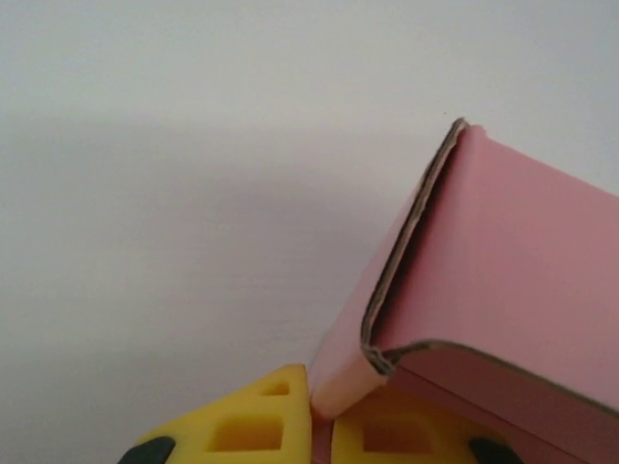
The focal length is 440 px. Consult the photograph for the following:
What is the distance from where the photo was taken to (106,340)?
0.135 meters

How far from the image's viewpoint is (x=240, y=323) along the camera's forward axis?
5.68 inches

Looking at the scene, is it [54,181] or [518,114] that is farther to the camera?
[518,114]

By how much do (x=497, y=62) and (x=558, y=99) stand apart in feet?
0.129

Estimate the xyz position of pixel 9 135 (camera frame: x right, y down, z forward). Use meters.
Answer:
(-0.113, -0.036, 0.166)

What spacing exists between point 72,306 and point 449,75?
8.06 inches

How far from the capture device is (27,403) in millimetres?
123

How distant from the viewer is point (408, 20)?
249 millimetres

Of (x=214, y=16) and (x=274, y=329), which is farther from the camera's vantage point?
(x=214, y=16)

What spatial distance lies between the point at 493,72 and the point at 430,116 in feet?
0.199

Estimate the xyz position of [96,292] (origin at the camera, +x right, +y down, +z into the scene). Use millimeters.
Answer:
(-69, 20, 142)

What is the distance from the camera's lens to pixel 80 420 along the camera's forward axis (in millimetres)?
123

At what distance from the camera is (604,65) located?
26.1cm

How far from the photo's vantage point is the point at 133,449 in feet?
0.204

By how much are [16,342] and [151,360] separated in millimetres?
39

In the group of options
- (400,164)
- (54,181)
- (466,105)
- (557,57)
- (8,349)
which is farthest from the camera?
(557,57)

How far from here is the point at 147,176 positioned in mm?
167
